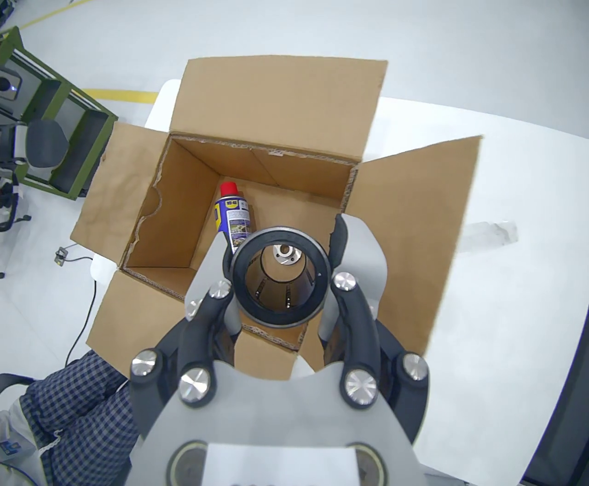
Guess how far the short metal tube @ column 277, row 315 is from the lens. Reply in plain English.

10.8 centimeters from the camera.

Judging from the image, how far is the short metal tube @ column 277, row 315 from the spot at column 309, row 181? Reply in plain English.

Around 28.2 centimeters.

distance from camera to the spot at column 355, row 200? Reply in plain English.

Close to 24.4 centimeters.

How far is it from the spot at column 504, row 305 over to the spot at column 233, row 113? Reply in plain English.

Close to 50.6 centimeters.

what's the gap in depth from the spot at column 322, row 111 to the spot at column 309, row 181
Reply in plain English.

About 9.0 centimeters.

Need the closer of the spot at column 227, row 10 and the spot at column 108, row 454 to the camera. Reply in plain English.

The spot at column 108, row 454, it seems.

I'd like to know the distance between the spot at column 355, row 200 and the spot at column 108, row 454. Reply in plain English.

Somewhere around 89.3 centimeters.

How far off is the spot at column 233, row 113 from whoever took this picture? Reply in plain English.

It's roughly 30.6 centimeters from the lens.

